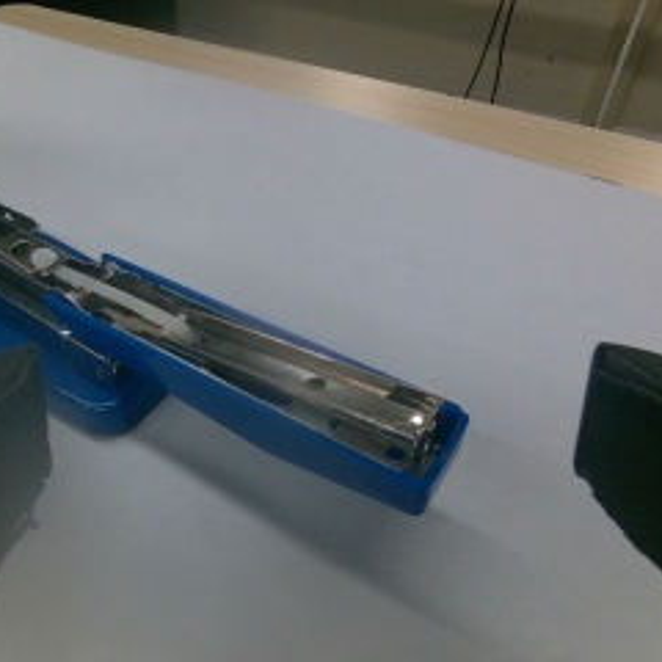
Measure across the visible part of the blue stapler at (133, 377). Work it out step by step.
Real size ≈ 4.6 cm
Edge pixels: (107, 435), (175, 284)
Size in pixels = sqrt((175 - 107)^2 + (435 - 284)^2) = 166 px
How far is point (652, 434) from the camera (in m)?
0.079
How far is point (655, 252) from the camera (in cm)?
22.2
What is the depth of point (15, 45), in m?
0.411
